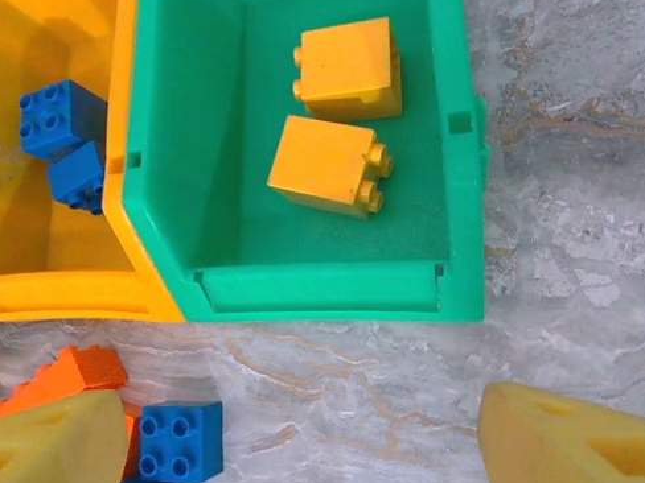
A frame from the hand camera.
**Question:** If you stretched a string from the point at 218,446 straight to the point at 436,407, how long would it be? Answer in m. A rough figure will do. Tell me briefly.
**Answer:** A string stretched from the point at 218,446 to the point at 436,407 would measure 0.10m.

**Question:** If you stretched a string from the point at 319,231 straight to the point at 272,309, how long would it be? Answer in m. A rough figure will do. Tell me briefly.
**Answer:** A string stretched from the point at 319,231 to the point at 272,309 would measure 0.05m.

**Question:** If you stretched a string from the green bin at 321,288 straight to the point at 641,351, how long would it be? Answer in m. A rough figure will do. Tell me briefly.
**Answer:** A string stretched from the green bin at 321,288 to the point at 641,351 would measure 0.12m.

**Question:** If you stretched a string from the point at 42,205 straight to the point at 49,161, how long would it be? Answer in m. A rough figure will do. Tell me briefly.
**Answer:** A string stretched from the point at 42,205 to the point at 49,161 would measure 0.03m.

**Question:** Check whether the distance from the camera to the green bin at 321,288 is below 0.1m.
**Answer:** no

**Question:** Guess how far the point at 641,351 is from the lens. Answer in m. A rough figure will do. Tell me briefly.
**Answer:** Measured from the camera, the point at 641,351 is 0.20m away.

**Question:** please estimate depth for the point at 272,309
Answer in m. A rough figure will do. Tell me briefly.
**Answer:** In camera coordinates, the point at 272,309 has a depth of 0.21m.

